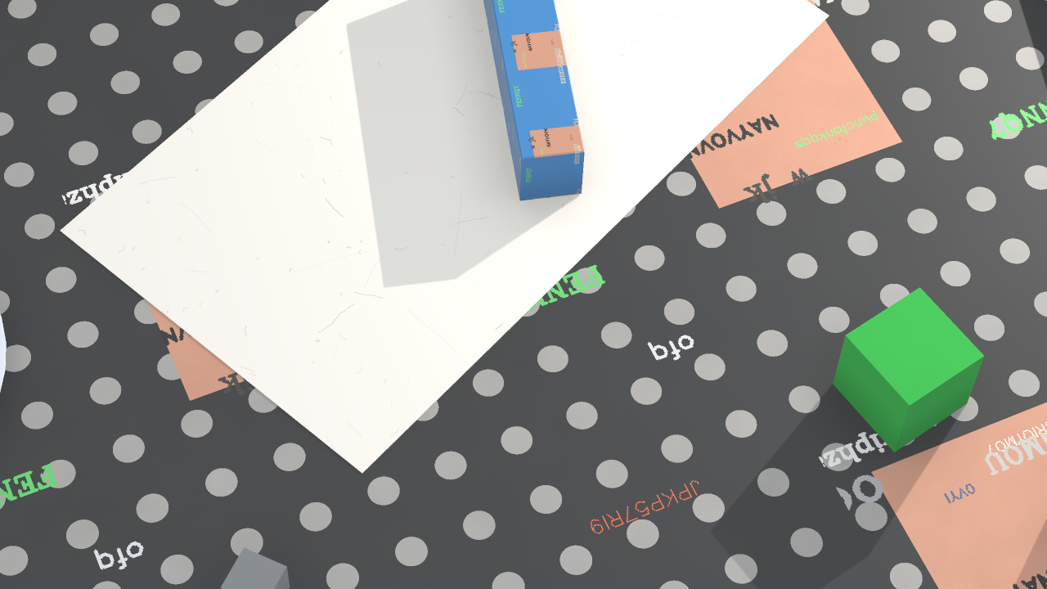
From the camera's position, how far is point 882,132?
1.50m

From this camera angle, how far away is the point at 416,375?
140.0 cm

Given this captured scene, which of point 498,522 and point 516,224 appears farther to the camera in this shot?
point 516,224

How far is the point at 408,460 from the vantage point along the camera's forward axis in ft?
4.50

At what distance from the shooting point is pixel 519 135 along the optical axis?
1.44 metres

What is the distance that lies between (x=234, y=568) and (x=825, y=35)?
0.53 metres

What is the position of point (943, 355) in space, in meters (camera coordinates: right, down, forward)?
(0.236, 0.034, 1.350)

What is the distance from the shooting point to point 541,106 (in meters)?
1.45

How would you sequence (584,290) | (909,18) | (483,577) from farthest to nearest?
(909,18), (584,290), (483,577)

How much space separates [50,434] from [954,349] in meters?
0.52

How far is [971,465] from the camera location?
1377 millimetres

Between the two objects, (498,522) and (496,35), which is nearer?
(498,522)

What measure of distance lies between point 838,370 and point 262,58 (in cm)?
41.9

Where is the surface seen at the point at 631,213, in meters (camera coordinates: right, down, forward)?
(0.066, -0.050, 1.463)

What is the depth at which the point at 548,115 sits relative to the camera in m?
1.44

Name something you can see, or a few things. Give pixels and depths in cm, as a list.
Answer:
- cube (907,369): 134.5 cm

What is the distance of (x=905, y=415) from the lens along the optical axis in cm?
134.3

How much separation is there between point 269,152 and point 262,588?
0.31 metres
